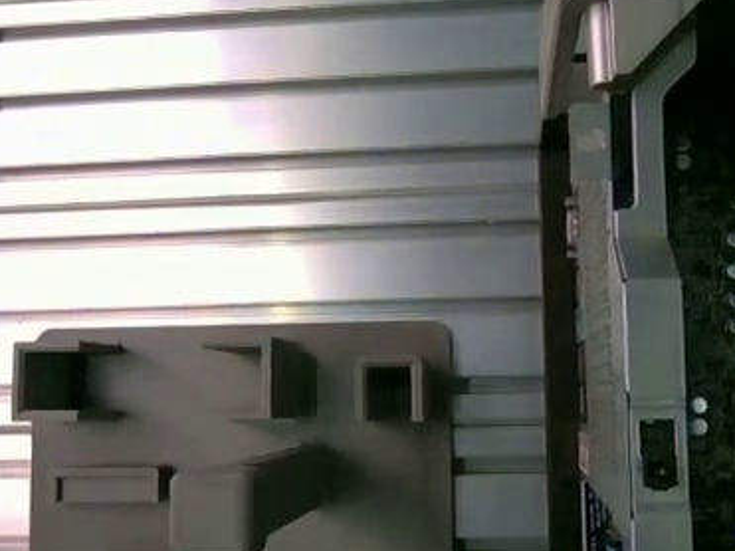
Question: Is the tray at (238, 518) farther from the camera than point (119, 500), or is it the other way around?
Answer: Point (119, 500).

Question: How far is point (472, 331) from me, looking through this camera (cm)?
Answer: 38.9 cm.

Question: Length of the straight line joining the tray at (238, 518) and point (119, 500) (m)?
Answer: 0.170 m.

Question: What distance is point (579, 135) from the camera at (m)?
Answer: 0.242 m.

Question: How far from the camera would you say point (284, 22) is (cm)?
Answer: 43.2 cm.

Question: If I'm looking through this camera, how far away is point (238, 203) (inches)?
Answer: 16.6 in.

